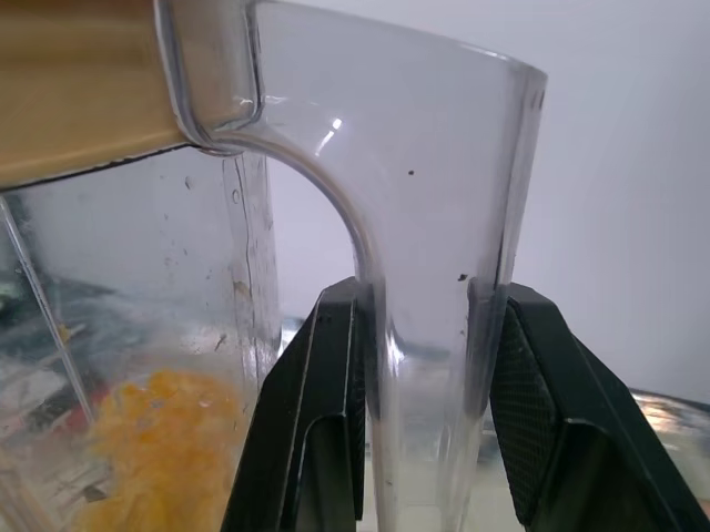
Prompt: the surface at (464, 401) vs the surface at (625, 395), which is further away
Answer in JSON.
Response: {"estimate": "surface at (464, 401)"}

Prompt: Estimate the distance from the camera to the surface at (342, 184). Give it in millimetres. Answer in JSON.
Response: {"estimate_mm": 81}

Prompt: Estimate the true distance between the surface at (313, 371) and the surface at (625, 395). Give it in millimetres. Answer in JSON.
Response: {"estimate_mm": 47}

